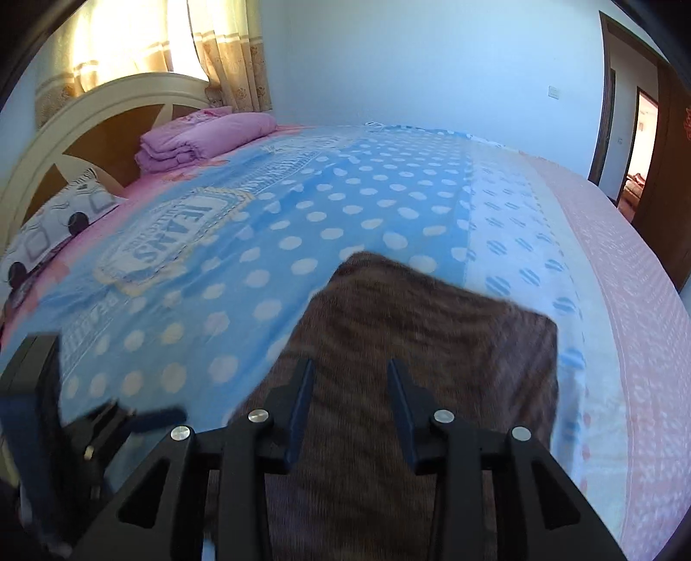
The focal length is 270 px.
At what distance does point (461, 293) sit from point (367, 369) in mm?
100

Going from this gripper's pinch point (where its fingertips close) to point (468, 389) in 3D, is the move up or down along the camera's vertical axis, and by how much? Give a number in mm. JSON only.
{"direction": "down", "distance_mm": 23}

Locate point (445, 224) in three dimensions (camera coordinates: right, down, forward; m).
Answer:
(0.127, -0.096, 0.321)

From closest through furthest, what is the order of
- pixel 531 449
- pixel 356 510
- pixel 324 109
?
pixel 531 449 → pixel 356 510 → pixel 324 109

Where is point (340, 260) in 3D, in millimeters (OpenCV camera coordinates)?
(-9, -39, 281)

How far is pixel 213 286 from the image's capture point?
26.9cm

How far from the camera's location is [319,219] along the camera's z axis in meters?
0.355

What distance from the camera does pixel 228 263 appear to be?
29.5 cm

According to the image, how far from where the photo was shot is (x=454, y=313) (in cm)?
19.2

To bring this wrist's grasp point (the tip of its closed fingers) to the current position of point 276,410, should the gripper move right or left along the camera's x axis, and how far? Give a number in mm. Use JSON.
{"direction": "left", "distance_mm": 25}

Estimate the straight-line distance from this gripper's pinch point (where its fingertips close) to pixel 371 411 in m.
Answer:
0.043

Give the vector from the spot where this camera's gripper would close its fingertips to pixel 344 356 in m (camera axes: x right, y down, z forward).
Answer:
(-0.004, 0.003, 0.045)

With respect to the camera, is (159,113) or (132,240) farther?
(159,113)

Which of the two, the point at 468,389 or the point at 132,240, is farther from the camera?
the point at 132,240

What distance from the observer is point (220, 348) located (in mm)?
209

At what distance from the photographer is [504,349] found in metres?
0.165

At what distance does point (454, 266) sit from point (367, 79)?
1.902 m

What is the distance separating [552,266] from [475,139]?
2.848 ft

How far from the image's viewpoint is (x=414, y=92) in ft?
4.501

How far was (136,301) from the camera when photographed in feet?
0.822

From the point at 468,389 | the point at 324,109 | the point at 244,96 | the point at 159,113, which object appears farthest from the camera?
the point at 324,109

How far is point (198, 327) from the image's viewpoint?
22.7 cm

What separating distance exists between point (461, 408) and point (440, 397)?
1.6cm

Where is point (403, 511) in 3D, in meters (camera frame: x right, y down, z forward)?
(0.030, 0.116, 0.107)

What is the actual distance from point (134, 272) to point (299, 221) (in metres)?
0.262

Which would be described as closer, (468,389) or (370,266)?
(468,389)

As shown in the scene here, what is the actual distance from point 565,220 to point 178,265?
0.637 meters
